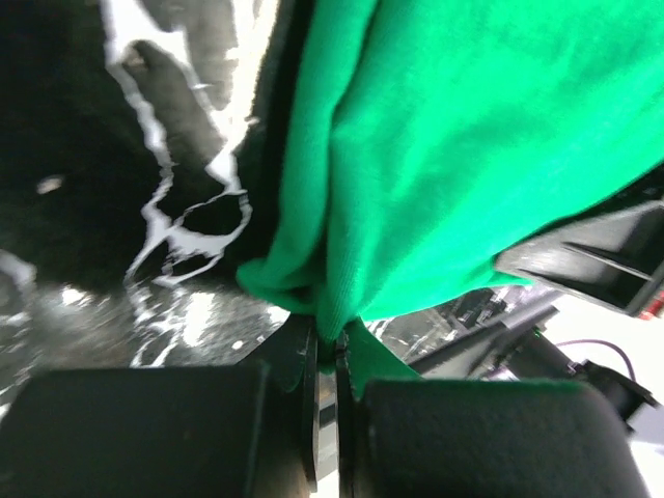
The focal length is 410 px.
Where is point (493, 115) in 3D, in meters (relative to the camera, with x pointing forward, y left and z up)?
(0.121, -0.048, 0.041)

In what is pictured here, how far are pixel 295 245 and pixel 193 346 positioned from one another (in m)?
0.050

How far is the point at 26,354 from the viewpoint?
0.301 feet

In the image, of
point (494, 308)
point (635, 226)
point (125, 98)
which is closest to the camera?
point (125, 98)

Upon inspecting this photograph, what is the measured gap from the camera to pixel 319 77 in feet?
0.282

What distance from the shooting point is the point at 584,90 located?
0.134 metres

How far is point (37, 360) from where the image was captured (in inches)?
3.74

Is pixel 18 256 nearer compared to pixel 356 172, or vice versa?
pixel 18 256

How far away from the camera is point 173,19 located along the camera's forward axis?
0.066 m

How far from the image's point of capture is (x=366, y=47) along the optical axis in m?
0.087

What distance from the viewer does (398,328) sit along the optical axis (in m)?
0.237

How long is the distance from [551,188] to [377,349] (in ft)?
0.400

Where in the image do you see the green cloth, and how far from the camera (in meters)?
(415,155), 0.110 meters

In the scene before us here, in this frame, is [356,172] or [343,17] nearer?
[343,17]

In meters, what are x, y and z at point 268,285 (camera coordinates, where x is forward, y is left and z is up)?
(0.118, 0.019, -0.010)

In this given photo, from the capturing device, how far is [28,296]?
3.26 inches

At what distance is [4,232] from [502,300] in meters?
0.351

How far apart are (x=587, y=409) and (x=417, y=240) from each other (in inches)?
3.57
